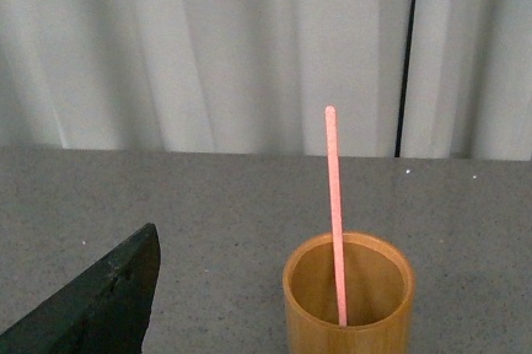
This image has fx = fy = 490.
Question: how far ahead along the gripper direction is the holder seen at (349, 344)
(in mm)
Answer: ~99 mm.

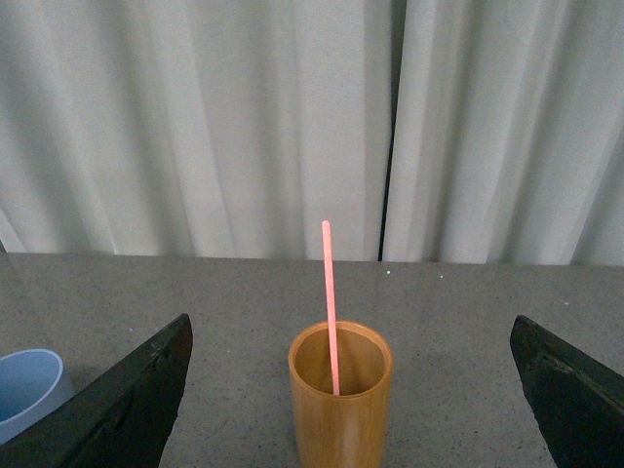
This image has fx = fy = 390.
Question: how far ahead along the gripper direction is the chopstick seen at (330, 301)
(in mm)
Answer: ~171 mm.

